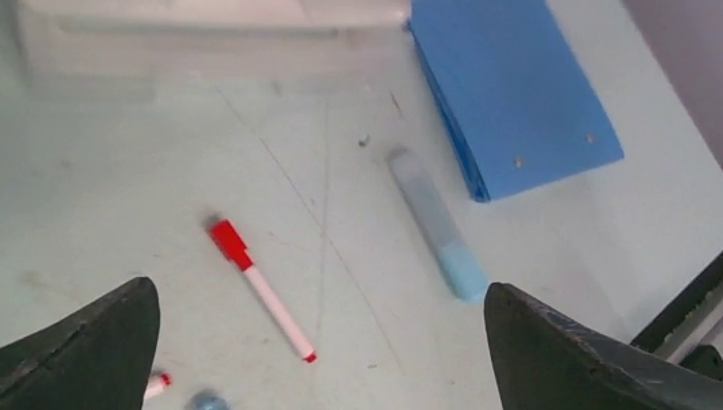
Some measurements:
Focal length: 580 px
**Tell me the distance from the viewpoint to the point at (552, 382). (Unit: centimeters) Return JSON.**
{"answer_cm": 10.7}

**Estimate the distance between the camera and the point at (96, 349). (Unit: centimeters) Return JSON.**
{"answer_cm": 10.7}

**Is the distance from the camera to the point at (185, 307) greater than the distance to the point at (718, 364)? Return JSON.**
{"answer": false}

